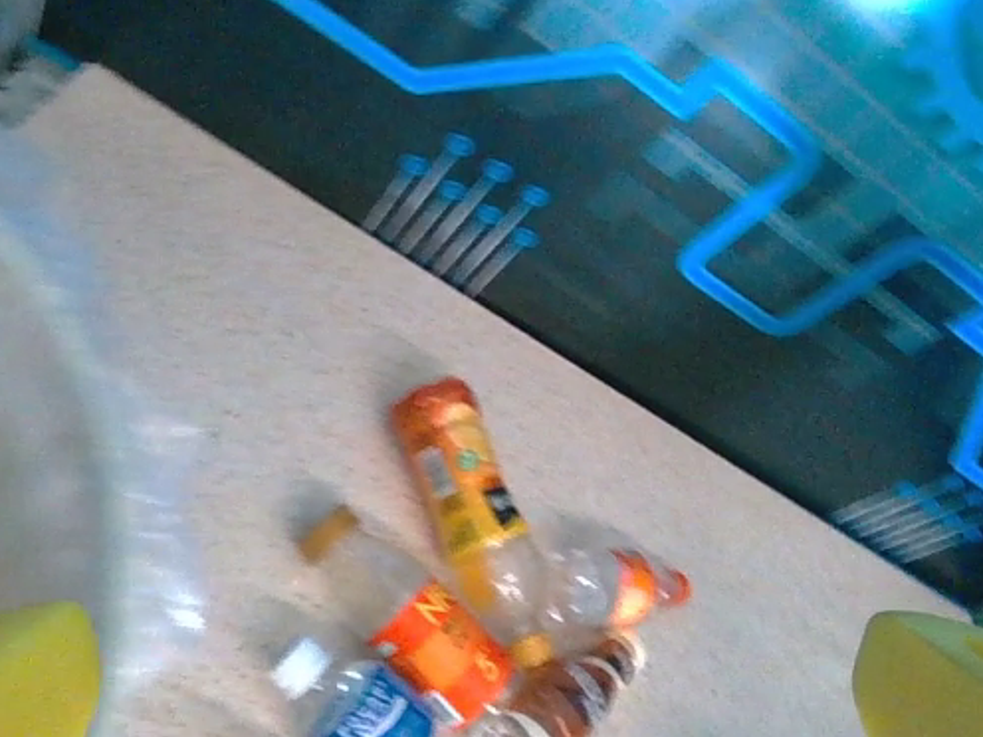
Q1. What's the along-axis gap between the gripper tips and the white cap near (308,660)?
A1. 23.2 centimeters.

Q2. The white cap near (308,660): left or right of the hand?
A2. Left.

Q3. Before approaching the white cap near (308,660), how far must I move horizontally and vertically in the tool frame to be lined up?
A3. 9.1 centimeters left and 26.3 centimeters down.

